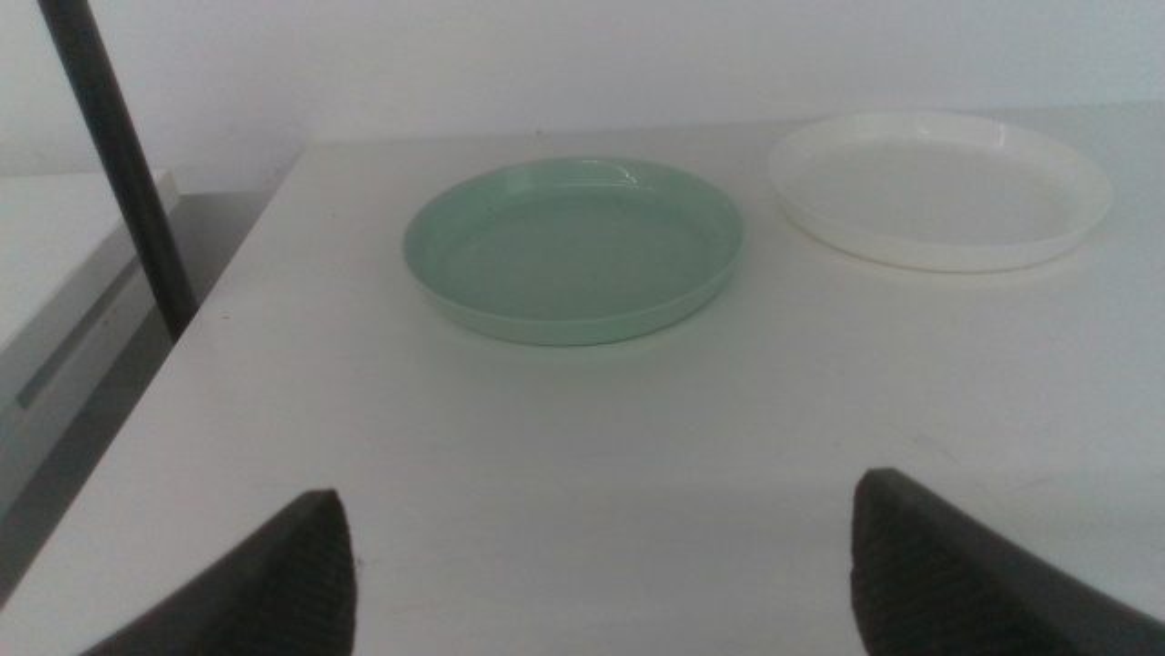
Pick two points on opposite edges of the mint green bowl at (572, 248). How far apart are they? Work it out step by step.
Real size ≈ 18.4 cm
Opposite edges: (405, 250), (738, 250)
Size in the image = 738 − 405 = 333 px
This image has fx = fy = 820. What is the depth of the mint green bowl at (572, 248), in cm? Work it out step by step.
Distance from the camera = focal length × real size ÷ size in the image = 820 × 18.4 ÷ 333 = 45.3 cm
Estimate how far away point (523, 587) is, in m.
0.28
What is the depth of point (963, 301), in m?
0.41
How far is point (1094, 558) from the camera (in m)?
0.28
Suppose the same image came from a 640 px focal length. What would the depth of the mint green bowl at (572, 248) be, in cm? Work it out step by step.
Distance from the camera = focal length × real size ÷ size in the image = 640 × 18.4 ÷ 333 = 35.4 cm
